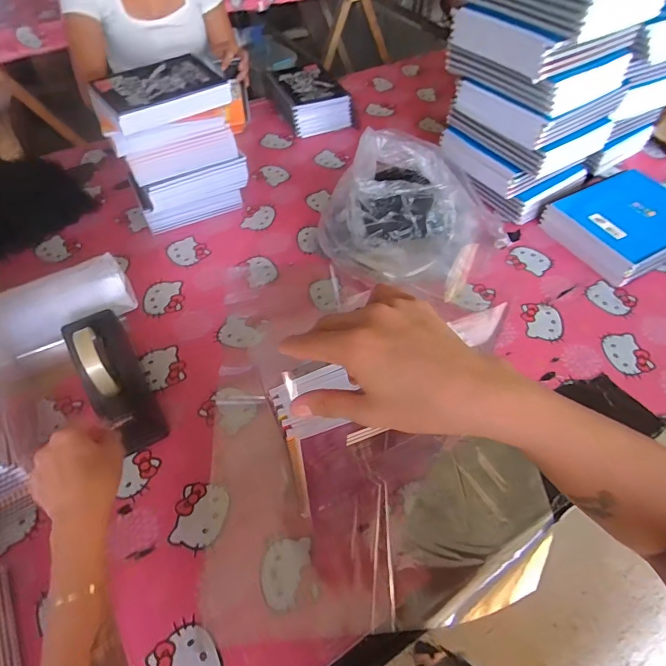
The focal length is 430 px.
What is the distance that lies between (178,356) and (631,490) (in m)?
0.636

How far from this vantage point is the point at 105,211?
0.959 meters

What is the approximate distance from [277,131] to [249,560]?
3.369 feet

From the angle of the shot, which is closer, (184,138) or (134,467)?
(134,467)

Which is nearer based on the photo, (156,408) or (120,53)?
(156,408)

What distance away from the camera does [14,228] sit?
897 mm

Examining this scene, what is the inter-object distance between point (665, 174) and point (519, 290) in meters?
0.701

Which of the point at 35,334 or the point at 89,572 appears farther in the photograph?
the point at 35,334

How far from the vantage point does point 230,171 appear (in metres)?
0.895

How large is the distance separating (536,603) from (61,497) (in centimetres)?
148.1

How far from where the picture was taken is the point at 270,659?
49.1cm

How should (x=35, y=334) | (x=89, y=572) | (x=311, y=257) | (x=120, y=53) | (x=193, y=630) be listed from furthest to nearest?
(x=120, y=53) > (x=311, y=257) > (x=35, y=334) > (x=193, y=630) > (x=89, y=572)

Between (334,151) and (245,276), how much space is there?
474 mm

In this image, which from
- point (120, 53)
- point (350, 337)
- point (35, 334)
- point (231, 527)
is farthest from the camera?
point (120, 53)

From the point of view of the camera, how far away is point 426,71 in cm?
138.9

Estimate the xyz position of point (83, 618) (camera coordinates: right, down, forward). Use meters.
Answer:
(-0.202, 0.232, 0.352)

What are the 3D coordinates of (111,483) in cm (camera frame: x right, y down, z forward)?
(-21.1, 14.3, 41.2)

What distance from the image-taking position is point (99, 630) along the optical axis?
13.96 inches

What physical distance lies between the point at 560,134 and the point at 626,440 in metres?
0.678

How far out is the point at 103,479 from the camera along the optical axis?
40.6 cm

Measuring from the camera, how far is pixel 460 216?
0.840 meters

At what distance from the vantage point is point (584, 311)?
81.0 centimetres

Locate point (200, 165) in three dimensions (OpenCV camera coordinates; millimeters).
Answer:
(-261, -330, 857)
